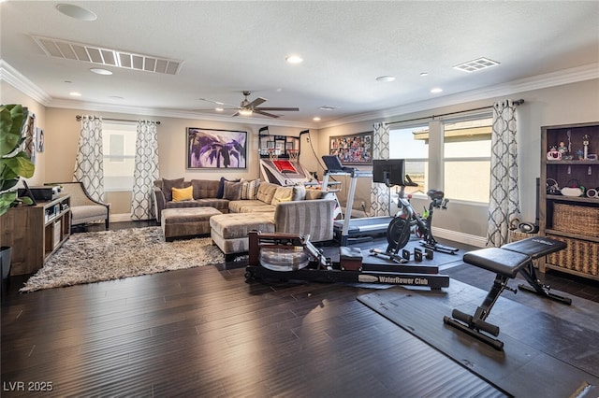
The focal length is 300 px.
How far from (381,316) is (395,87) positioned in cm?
354

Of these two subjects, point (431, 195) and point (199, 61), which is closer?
point (199, 61)

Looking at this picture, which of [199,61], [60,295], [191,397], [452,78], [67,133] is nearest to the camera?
[191,397]

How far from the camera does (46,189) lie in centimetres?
382

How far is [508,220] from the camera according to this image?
172 inches

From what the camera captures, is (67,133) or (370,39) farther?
(67,133)

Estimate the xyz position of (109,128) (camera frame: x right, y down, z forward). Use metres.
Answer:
(-4.19, -1.55, 6.50)

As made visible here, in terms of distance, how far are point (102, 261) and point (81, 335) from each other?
188cm

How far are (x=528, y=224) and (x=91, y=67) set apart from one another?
611 centimetres

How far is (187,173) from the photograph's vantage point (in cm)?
724

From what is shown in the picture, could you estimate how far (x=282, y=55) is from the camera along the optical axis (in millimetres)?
3281

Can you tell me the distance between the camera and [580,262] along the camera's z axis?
344 centimetres

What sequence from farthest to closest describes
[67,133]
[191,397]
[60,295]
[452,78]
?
[67,133] > [452,78] > [60,295] > [191,397]

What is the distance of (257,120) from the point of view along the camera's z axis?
7.77 meters

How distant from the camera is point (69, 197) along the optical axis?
16.1 ft

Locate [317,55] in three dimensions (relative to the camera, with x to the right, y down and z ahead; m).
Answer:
(0.20, -1.60, 3.29)

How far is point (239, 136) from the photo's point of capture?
7.73m

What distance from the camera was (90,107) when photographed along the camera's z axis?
20.2ft

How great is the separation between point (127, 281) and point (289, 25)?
3.04 metres

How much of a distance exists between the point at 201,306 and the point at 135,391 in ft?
3.40

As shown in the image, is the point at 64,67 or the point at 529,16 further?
the point at 64,67

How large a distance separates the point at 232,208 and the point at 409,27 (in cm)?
471

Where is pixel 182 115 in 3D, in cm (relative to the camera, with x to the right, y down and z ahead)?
(-276, -199, 701)
